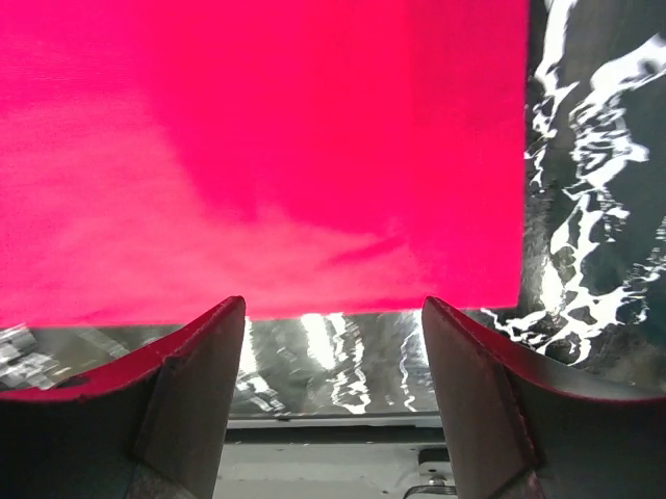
forward distance from the jaw tips along the tool axis to the red cloth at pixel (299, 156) ... 0.05m
required lateral move for the red cloth ... Left
